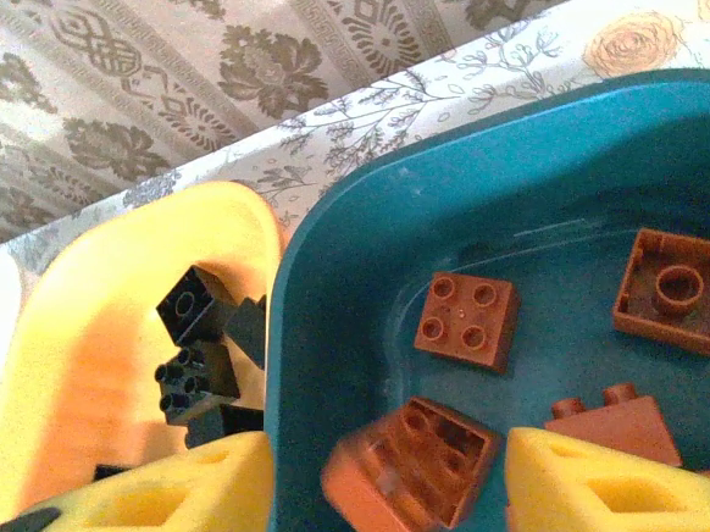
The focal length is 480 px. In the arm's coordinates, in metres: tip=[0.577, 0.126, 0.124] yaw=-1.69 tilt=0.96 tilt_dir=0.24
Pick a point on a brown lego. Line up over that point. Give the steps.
Brown lego: pixel (682, 284)
Going straight down, the gripper lands at: (492, 469)
Error right in the image ≈ 0.067 m
Error up in the image ≈ 0.053 m
Image right, in the arm's axes = (cos(yaw), sin(yaw)) = (cos(-1.69), sin(-1.69)) = (-0.119, -0.993)
Image up, in the arm's axes = (-sin(yaw), cos(yaw)) = (0.993, -0.119)
Move = error right × image right + error up × image up = 0.067 × (-0.119, -0.993) + 0.053 × (0.993, -0.119) = (0.045, -0.073) m
Target = tip + move = (0.577, 0.126) + (0.045, -0.073) = (0.622, 0.053) m
Length of the move = √(0.045² + (-0.073)²) = 0.086 m
Lined up before moving (within 0.02 m)? 0.086 ≥ 0.02, so no
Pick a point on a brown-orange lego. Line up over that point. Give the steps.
Brown-orange lego: pixel (403, 502)
Going straight down, the gripper lands at: (492, 469)
Error right in the image ≈ -0.023 m
Error up in the image ≈ -0.009 m
Image right, in the arm's axes = (cos(yaw), sin(yaw)) = (cos(-1.69), sin(-1.69)) = (-0.119, -0.993)
Image up, in the arm's axes = (-sin(yaw), cos(yaw)) = (0.993, -0.119)
Move = error right × image right + error up × image up = -0.023 × (-0.119, -0.993) + (-0.009) × (0.993, -0.119) = (-0.006, 0.024) m
Target = tip + move = (0.577, 0.126) + (-0.006, 0.024) = (0.571, 0.150) m
Length of the move = √((-0.006)² + 0.024²) = 0.025 m
Lined up before moving (within 0.02 m)? 0.025 ≥ 0.02, so no
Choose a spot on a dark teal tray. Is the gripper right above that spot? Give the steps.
Dark teal tray: pixel (533, 197)
Going straight down, the gripper lands at: (492, 469)
Error right in the image ≈ 0.028 m
Error up in the image ≈ 0.092 m
Image right, in the arm's axes = (cos(yaw), sin(yaw)) = (cos(-1.69), sin(-1.69)) = (-0.119, -0.993)
Image up, in the arm's axes = (-sin(yaw), cos(yaw)) = (0.993, -0.119)
Move = error right × image right + error up × image up = 0.028 × (-0.119, -0.993) + 0.092 × (0.993, -0.119) = (0.088, -0.039) m
Target = tip + move = (0.577, 0.126) + (0.088, -0.039) = (0.665, 0.087) m
Length of the move = √(0.088² + (-0.039)²) = 0.096 m
Lined up (within 0.02 m)? 0.096 ≥ 0.02, so no
